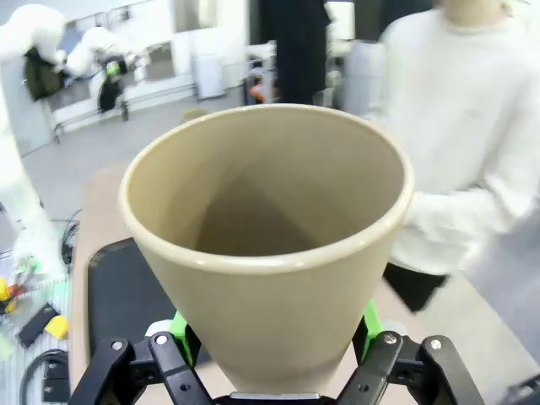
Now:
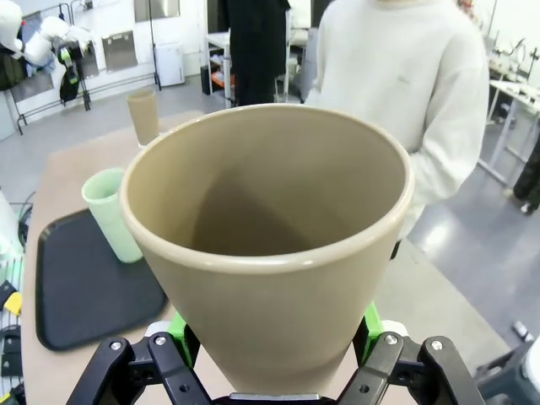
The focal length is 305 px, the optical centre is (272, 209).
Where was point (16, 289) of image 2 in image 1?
[58, 312]
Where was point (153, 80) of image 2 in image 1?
[193, 91]
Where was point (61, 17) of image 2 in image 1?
[100, 26]
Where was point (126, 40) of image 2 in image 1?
[165, 50]
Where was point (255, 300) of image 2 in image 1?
on the gripper
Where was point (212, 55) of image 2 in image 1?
[253, 67]
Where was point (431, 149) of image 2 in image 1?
[491, 184]
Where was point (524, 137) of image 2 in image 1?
out of view
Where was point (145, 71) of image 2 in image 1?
[184, 82]
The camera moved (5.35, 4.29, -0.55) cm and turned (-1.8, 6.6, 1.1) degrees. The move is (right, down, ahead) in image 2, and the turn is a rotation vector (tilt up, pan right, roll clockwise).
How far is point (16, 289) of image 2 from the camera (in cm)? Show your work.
Match in image 1: (58, 312)
Lens distortion: too large to triangulate
Depth by eye ≈ 58.1 cm
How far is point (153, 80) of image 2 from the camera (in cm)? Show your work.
Match in image 1: (193, 91)
Lens distortion: too large to triangulate
Depth by eye ≈ 358.8 cm
